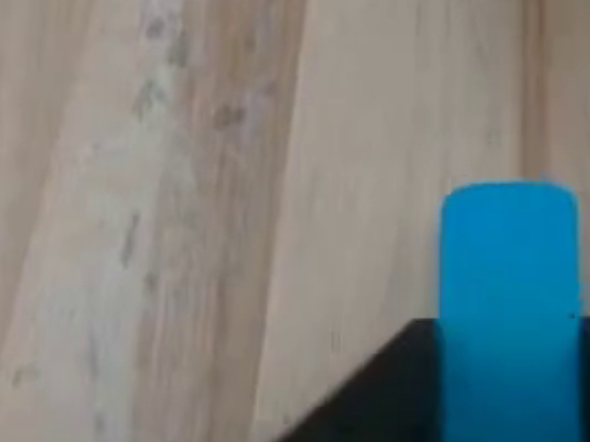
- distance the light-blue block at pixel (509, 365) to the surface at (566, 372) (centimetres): 0.8
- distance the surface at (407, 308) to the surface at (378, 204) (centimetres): 1.9
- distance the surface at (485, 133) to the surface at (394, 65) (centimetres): 2.2
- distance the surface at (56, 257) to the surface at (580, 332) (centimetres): 9.2
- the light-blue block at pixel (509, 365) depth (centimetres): 9.2
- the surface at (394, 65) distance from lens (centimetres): 13.1
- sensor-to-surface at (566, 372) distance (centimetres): 8.9
